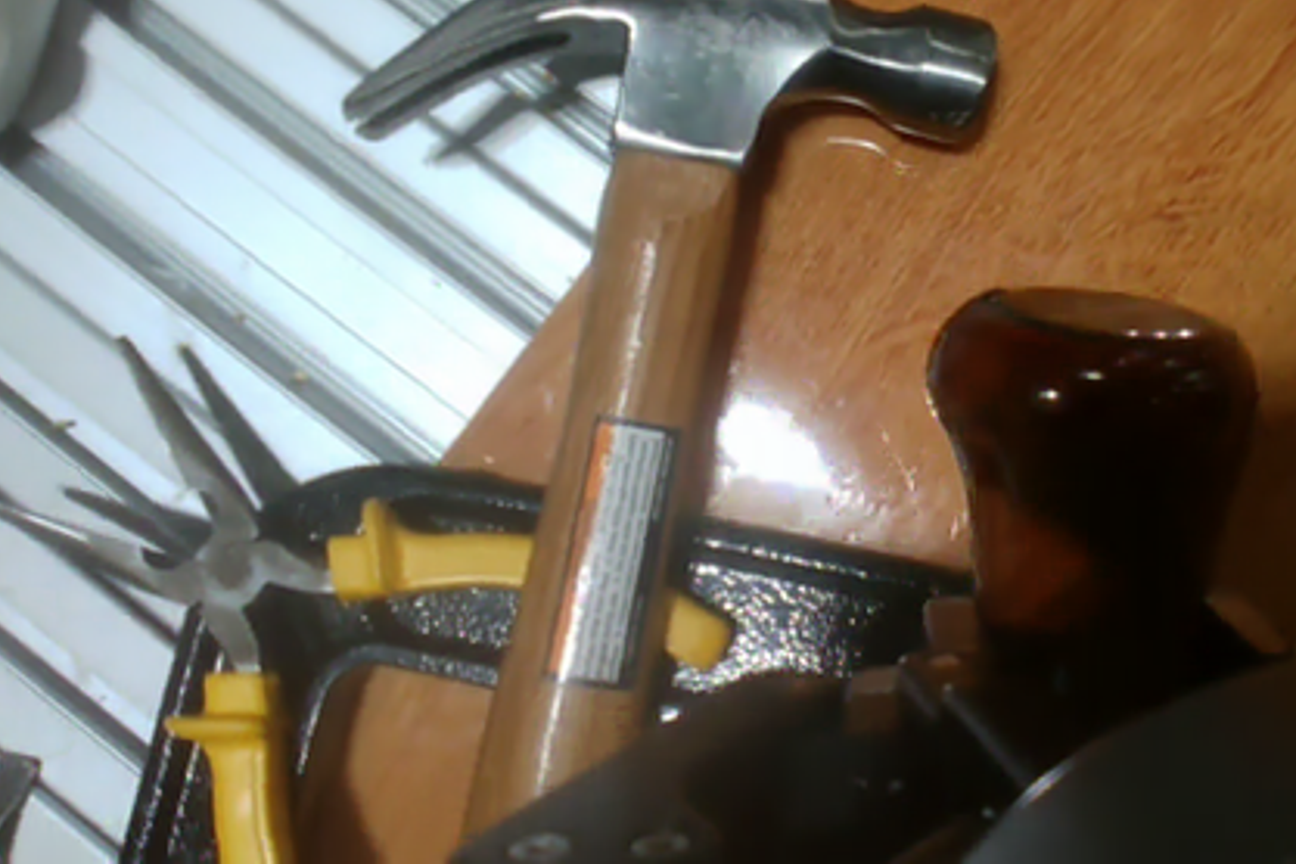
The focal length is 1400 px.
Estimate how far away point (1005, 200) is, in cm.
34.0
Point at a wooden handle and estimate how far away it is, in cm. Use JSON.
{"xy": [573, 691], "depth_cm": 28.5}
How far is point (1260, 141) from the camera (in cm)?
34.0
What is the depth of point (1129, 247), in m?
0.338
